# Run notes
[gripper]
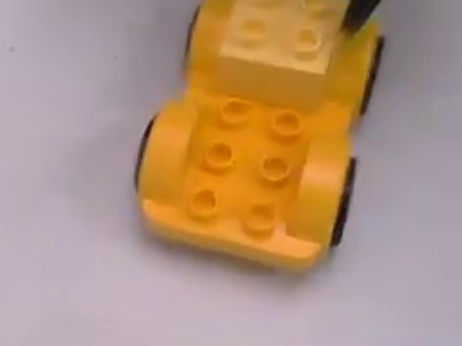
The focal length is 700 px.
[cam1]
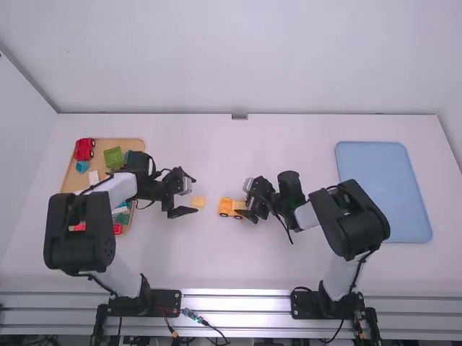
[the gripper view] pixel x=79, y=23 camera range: 25.6 centimeters
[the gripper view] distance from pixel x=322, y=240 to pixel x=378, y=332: 3.4 centimeters
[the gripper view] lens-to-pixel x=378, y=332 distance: 20.1 centimeters
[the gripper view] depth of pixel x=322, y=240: 19.1 centimeters
